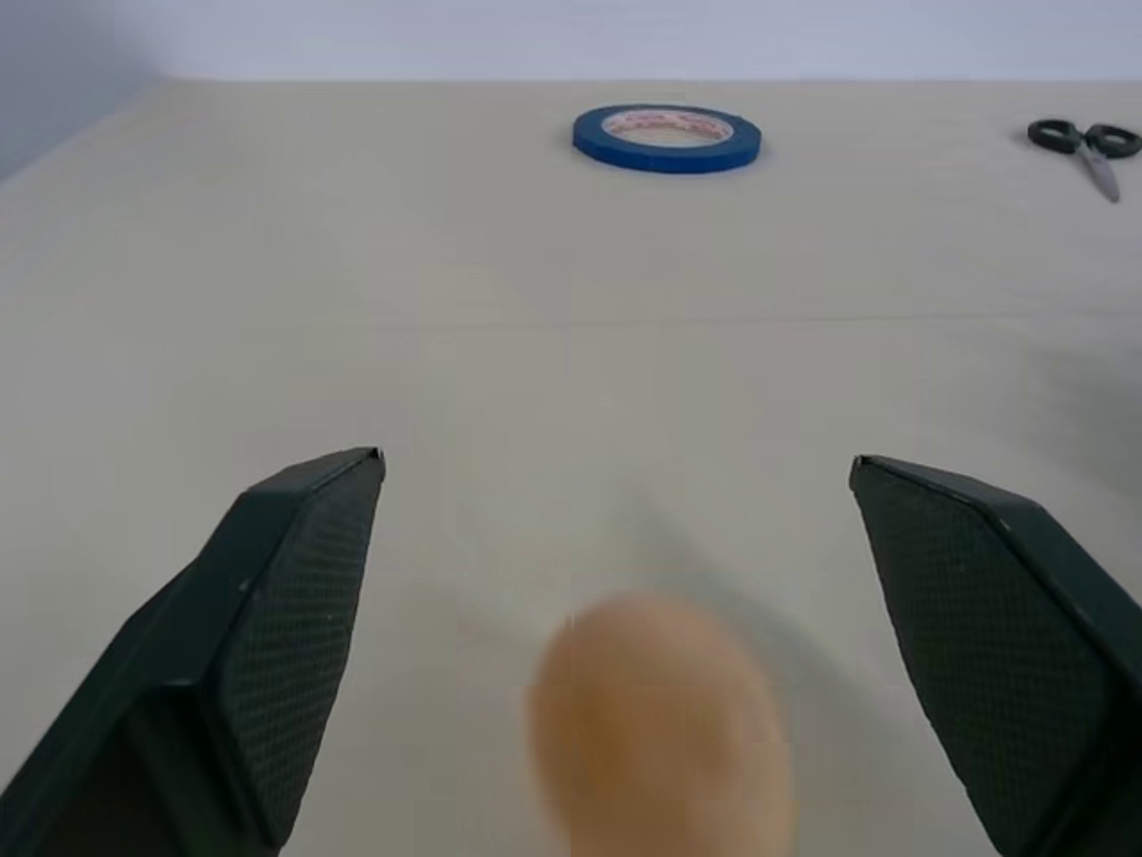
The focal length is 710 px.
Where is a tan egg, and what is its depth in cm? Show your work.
Pixel: (661, 745)
Edges: (529, 725), (782, 725)
Size in the image = 782 - 529 = 253 px
Physical size ≈ 4.0 cm
Depth = focal length · physical size / size in the image = 710 · 4.0 / 253 = 11.2 cm
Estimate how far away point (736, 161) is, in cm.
39.7
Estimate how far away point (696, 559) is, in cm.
15.3
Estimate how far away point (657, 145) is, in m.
0.418
